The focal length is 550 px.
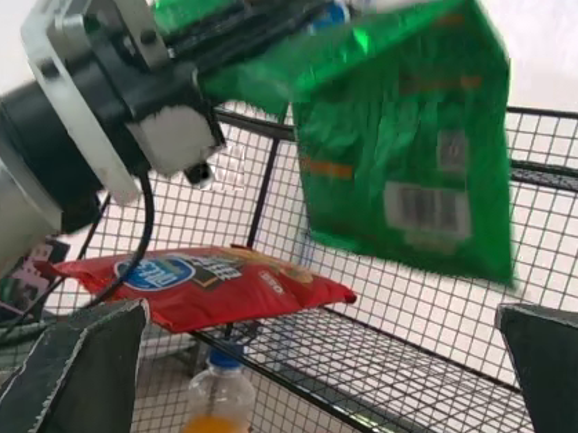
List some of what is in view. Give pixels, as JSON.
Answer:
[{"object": "bag", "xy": [406, 153]}]

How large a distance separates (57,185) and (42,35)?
0.165ft

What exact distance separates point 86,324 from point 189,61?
0.117 metres

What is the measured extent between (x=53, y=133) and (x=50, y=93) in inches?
0.61

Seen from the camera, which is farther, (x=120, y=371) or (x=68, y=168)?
(x=68, y=168)

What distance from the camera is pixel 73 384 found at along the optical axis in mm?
69

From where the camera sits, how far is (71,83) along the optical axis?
0.175m

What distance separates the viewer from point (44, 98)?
18.5 centimetres

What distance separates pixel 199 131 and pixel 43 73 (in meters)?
0.052

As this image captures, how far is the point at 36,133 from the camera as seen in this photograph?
18.5cm

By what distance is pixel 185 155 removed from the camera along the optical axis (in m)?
0.188

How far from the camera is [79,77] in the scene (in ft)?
0.575

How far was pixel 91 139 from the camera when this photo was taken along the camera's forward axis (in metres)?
0.179

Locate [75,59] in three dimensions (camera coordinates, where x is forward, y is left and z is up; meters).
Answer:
(0.174, 0.067, 0.049)

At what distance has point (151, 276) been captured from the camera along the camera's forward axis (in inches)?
13.46

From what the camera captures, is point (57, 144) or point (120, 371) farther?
point (57, 144)

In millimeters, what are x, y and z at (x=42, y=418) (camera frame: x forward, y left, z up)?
(61, 29, -24)
